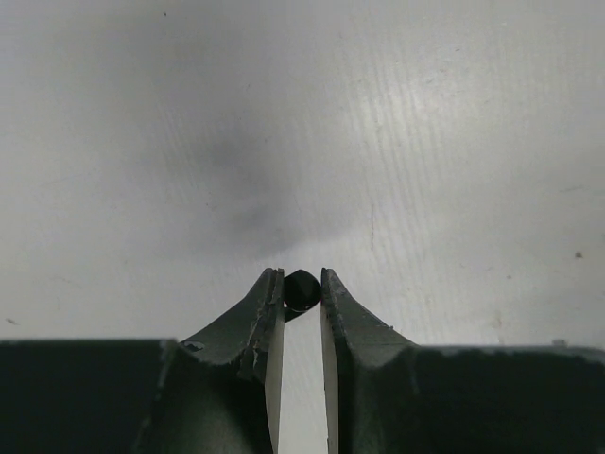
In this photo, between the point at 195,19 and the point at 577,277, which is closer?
the point at 195,19

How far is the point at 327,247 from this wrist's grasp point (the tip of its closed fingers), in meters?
0.040

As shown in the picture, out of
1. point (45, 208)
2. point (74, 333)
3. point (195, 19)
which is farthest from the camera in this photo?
point (74, 333)

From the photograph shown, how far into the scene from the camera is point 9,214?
0.181 meters

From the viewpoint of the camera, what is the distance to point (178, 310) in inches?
7.84

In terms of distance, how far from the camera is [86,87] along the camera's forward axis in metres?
0.161

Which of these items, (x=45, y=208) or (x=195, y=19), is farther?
(x=45, y=208)

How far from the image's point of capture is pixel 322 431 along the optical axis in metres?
0.229

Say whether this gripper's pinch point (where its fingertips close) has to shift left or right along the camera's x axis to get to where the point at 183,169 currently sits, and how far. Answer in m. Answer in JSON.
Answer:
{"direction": "left", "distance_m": 0.056}

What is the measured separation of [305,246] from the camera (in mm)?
186

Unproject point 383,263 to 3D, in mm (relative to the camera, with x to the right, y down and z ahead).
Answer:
(41, 17, 189)

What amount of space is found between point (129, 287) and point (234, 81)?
118 mm

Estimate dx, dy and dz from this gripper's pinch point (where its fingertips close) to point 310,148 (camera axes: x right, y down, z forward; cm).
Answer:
(0.3, -5.6, 2.0)

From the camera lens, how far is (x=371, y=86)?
0.160 meters

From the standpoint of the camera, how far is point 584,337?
20.3 cm

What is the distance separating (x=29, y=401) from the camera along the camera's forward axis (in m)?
0.031

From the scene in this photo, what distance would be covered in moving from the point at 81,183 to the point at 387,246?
15.1 cm

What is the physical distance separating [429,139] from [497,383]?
0.499 ft

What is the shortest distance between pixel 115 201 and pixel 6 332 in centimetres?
10.7

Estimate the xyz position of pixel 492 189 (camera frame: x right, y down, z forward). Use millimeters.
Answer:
(90, -20, 175)

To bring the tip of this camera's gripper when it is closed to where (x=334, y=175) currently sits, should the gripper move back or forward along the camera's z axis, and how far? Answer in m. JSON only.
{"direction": "forward", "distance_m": 0.024}

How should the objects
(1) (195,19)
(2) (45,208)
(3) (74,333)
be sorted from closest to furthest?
(1) (195,19) → (2) (45,208) → (3) (74,333)

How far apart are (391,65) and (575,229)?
122 mm

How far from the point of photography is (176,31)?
0.153 metres

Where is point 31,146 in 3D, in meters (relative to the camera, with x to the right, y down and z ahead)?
(-0.125, -0.039, 0.169)

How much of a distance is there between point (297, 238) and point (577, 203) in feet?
0.448
